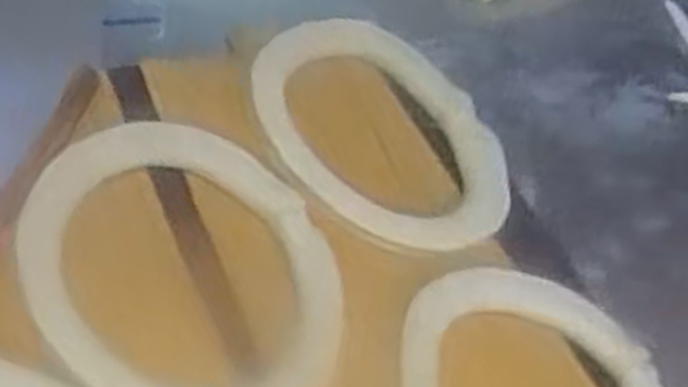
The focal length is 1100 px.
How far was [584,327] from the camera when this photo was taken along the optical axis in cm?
61.8

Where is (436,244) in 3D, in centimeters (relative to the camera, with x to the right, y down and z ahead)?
(4.9, 2.8, 62.8)

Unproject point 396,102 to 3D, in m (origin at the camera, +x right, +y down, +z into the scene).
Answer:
(0.031, -0.056, 0.685)

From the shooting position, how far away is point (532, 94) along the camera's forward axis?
0.812m

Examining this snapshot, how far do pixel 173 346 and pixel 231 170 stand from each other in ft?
0.369

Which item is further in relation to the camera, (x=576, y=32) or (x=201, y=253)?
(x=576, y=32)

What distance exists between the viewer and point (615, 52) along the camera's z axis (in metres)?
0.832

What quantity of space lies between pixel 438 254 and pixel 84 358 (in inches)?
8.78

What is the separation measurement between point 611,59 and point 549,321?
27.7 centimetres

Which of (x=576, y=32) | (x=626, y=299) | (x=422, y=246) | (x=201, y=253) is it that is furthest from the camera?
(x=576, y=32)

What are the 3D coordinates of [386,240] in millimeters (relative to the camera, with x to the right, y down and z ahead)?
(22, 26, 613)

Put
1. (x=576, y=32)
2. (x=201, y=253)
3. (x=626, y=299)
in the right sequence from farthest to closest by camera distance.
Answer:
1. (x=576, y=32)
2. (x=626, y=299)
3. (x=201, y=253)

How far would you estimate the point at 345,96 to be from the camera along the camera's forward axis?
0.667m

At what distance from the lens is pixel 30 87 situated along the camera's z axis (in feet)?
6.613

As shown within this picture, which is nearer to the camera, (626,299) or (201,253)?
(201,253)

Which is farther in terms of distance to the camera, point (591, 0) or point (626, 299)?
point (591, 0)

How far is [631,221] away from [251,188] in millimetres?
274

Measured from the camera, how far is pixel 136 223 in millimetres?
539

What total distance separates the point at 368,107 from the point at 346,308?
14.5 cm

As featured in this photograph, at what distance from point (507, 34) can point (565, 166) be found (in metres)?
0.133

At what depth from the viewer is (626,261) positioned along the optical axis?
72.0 centimetres

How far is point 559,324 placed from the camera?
0.617m

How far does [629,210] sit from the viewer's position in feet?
2.430
